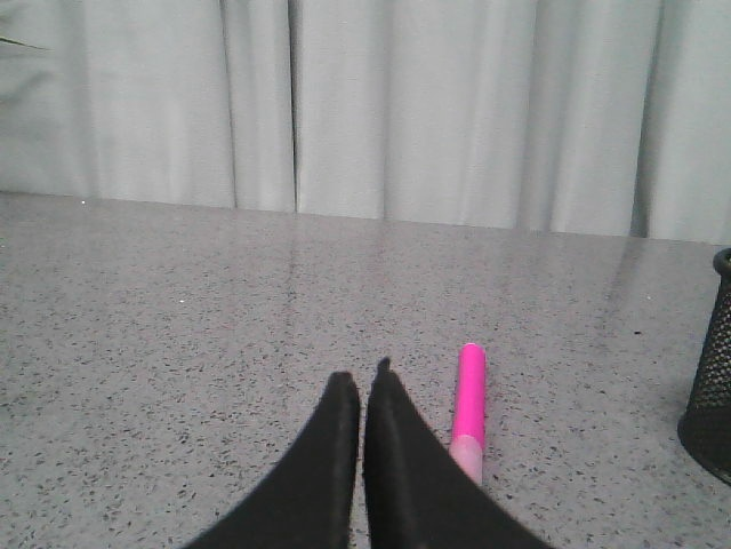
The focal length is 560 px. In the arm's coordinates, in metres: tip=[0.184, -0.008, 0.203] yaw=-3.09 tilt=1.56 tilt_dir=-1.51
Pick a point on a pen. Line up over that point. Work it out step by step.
Pen: pixel (468, 410)
Spot straight below the gripper: below the picture
Error right in the picture ≈ 0.060 m
Error up in the picture ≈ 0.138 m
Picture right, in the arm's axes = (cos(yaw), sin(yaw)) = (cos(-3.09), sin(-3.09)) = (-0.999, -0.052)
Picture up, in the arm's axes = (-sin(yaw), cos(yaw)) = (0.052, -0.999)
Move = error right × picture right + error up × picture up = 0.060 × (-0.999, -0.052) + 0.138 × (0.052, -0.999) = (-0.053, -0.141) m
Goal = tip + move = (0.184, -0.008) + (-0.053, -0.141) = (0.131, -0.149) m
Distance to move = √((-0.053)² + (-0.141)²) = 0.151 m
Already lined up (within 0.02 m)? 0.151 ≥ 0.02, so no
